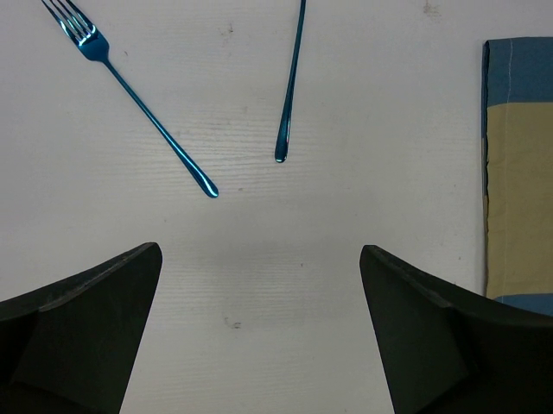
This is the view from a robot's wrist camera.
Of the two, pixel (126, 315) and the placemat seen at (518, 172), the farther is the placemat seen at (518, 172).
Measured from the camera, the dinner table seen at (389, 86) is 32 centimetres away.
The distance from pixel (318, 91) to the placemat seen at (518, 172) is 22 centimetres.
